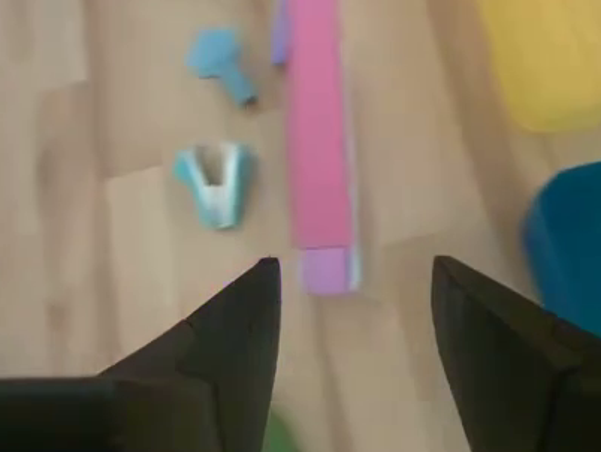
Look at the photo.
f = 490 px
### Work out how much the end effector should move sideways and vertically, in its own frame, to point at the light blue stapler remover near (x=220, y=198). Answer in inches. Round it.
left: 3 inches and down: 2 inches

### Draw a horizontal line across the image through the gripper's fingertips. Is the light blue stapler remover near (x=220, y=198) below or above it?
above

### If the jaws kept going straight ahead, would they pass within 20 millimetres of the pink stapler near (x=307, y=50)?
no

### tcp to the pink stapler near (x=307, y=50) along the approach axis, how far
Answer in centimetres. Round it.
17 centimetres

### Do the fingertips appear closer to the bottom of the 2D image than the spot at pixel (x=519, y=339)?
no

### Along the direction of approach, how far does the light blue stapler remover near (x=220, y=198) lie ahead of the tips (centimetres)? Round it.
19 centimetres

